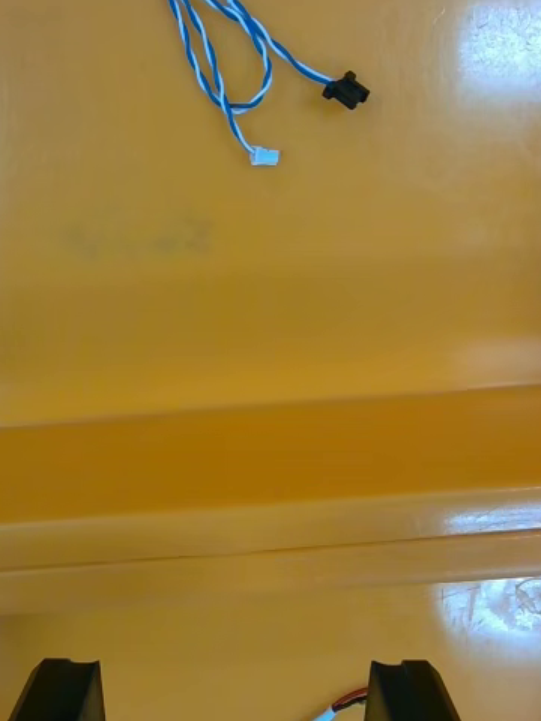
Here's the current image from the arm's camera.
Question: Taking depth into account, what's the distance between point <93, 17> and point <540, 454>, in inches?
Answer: 7.5 inches

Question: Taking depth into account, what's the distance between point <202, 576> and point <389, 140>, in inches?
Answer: 5.9 inches

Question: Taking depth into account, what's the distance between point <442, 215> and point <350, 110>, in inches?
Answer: 1.8 inches

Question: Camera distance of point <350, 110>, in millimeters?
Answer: 195 millimeters

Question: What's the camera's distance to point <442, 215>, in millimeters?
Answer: 207 millimeters

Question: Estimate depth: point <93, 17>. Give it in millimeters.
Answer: 183 millimeters

